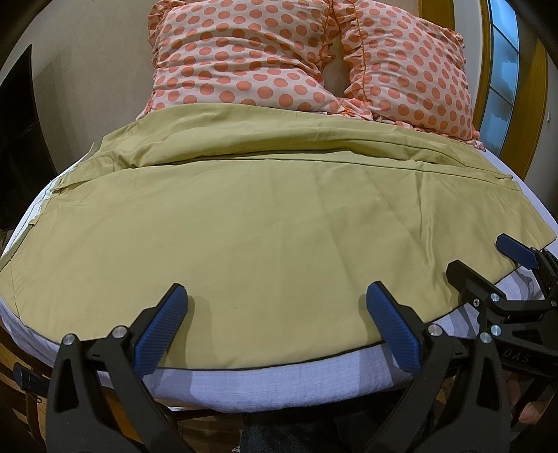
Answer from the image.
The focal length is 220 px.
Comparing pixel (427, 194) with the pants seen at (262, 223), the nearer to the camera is the pants seen at (262, 223).
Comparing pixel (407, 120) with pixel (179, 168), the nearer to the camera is pixel (179, 168).
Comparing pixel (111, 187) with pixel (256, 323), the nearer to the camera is pixel (256, 323).
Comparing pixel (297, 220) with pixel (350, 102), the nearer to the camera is pixel (297, 220).
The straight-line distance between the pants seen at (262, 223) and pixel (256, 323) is 7.5 centimetres.
